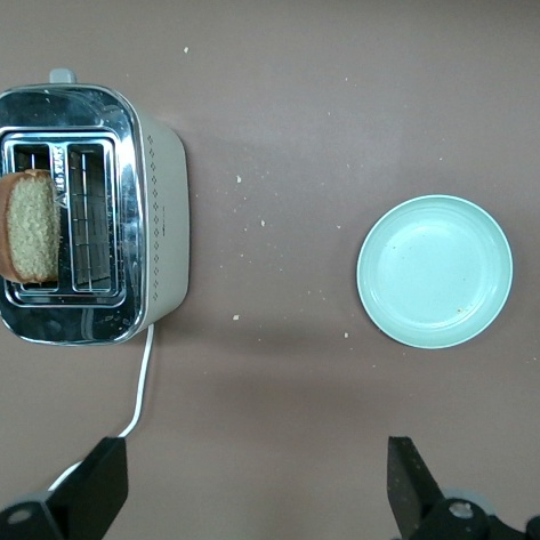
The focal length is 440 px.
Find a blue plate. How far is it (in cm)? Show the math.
Position in the image: (434, 267)
Endpoints: (357, 271), (512, 271)
Span in the image = 512 - 357 = 155 px
True span ≈ 19.7 cm
Depth = focal length * true span / span in the image = 440 * 19.7 / 155 = 55.9 cm
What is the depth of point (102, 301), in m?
0.422
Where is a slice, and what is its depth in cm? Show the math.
Position in the image: (23, 208)
Endpoints: (23, 172), (23, 282)
Span in the image = 282 - 172 = 110 px
True span ≈ 9.8 cm
Depth = focal length * true span / span in the image = 440 * 9.8 / 110 = 39.2 cm
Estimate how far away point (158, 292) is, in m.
0.460
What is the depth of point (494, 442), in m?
0.609
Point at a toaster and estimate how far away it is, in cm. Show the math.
Position in the image: (114, 162)
Endpoints: (79, 83), (95, 344)
Span in the image = sqrt((95 - 79)^2 + (344 - 83)^2) = 261 px
True span ≈ 24.3 cm
Depth = focal length * true span / span in the image = 440 * 24.3 / 261 = 41.0 cm
